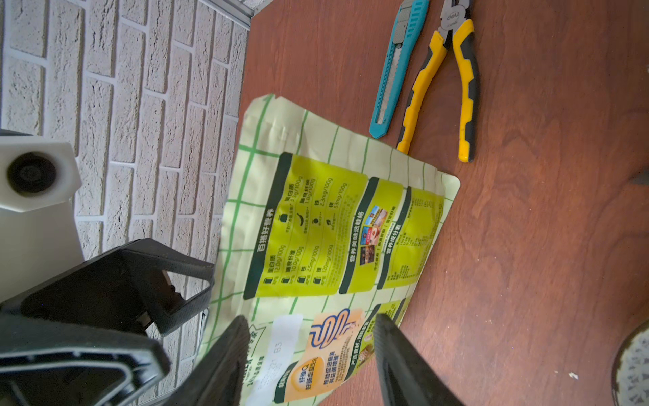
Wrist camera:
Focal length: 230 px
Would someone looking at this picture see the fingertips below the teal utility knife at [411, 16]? Yes.
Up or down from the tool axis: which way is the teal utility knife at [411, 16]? Go up.
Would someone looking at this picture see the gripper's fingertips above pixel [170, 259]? No.
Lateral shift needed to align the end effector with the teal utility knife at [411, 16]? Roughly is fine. Best guess: 11 centimetres to the right.
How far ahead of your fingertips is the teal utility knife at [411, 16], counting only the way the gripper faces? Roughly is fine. Looks like 26 centimetres.
